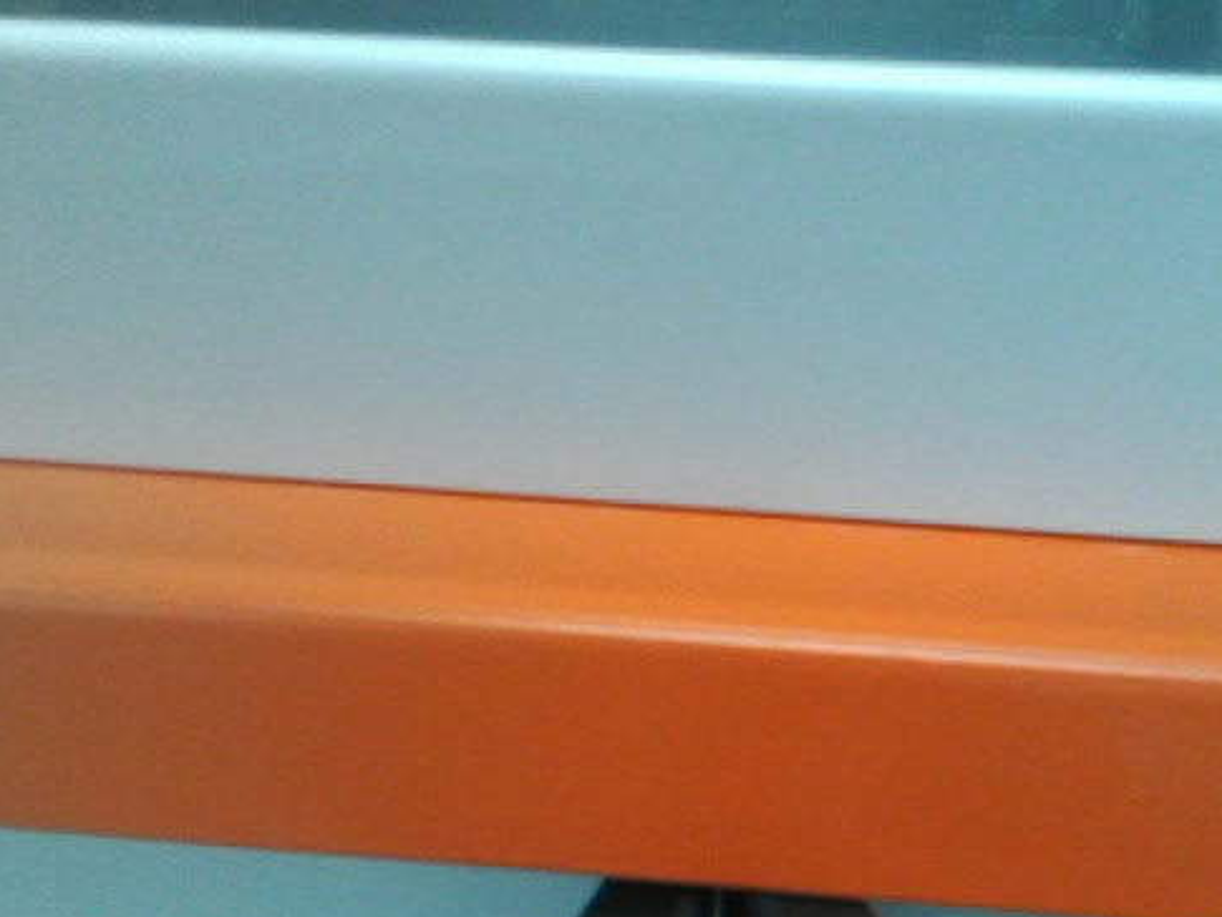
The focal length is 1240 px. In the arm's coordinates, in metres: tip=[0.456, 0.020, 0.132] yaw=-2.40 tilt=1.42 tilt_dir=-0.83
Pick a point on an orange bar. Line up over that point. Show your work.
Orange bar: pixel (721, 731)
Going straight down, the gripper lands at: (728, 878)
Gap right in the picture ≈ -0.002 m
Gap up in the picture ≈ -0.017 m (as if seen from straight overhead; perspective puts the point's pixel above the landing spot)
Picture right, in the arm's axes = (cos(yaw), sin(yaw)) = (cos(-2.40), sin(-2.40)) = (-0.737, -0.675)
Picture up, in the arm's axes = (-sin(yaw), cos(yaw)) = (0.675, -0.737)
Move = gap right · picture right + gap up · picture up = -0.002 · (-0.737, -0.675) + (-0.017) · (0.675, -0.737) = (-0.010, 0.014) m
New position = tip + move = (0.456, 0.020) + (-0.010, 0.014) = (0.446, 0.034) m
Distance to move = √((-0.010)² + 0.014²) = 0.017 m
Already lined up (within 0.02 m)? 0.017 < 0.02, so yes
